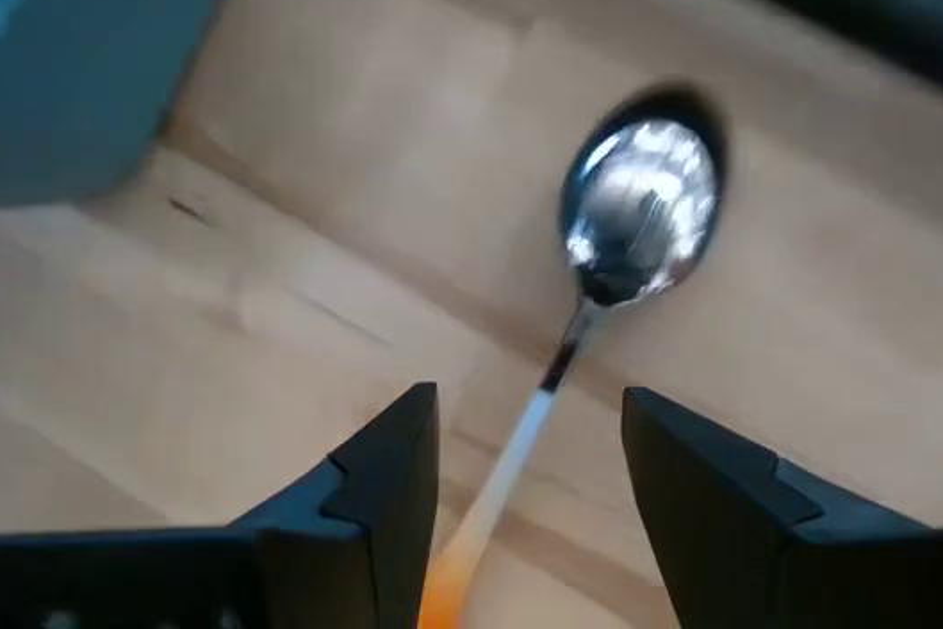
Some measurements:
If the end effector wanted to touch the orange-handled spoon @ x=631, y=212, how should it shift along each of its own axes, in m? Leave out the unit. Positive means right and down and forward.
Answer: (0.020, -0.032, 0.027)
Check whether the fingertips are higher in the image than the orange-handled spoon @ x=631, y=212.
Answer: no
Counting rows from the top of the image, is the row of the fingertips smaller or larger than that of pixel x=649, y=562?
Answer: smaller
